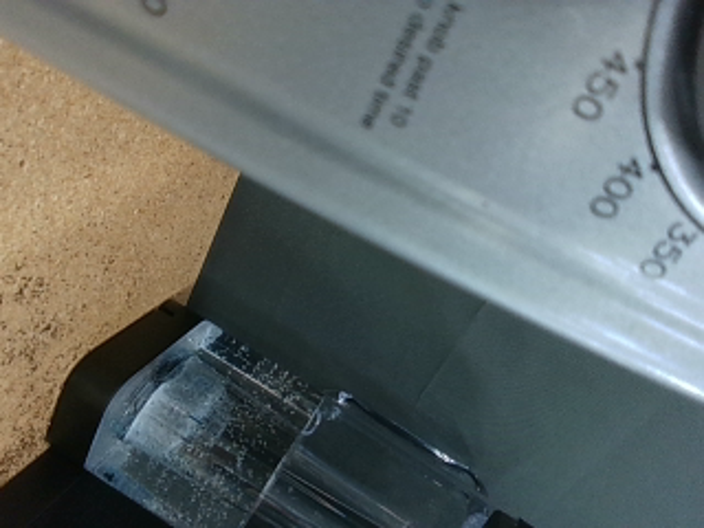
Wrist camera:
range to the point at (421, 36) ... 61 mm
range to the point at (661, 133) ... 60 mm
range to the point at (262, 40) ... 64 mm
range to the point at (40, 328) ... 338 mm
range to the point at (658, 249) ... 65 mm
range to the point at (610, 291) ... 68 mm
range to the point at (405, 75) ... 62 mm
